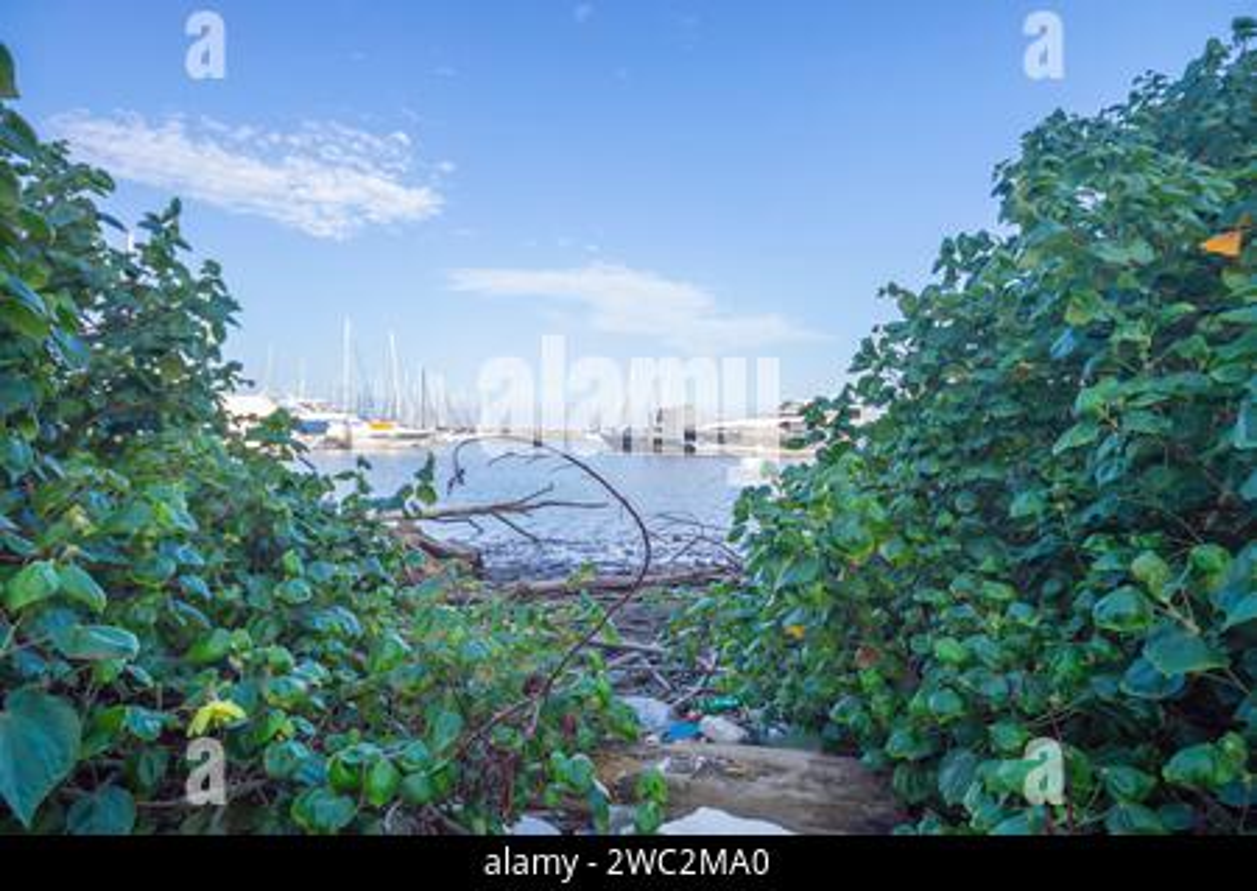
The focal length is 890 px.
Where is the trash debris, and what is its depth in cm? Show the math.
Position in the image: (719, 825)
Endpoints: (663, 825), (791, 833)
Size in the image = sqrt((791 - 663)**2 + (833 - 825)**2) = 128 px
Actual size ~ 43.9 cm
Distance from the camera = focal length * actual size / size in the image = 890 * 43.9 / 128 = 305.2 cm
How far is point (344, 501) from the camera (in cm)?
415.8
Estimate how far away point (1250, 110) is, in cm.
400.5
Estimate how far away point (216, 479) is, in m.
3.39
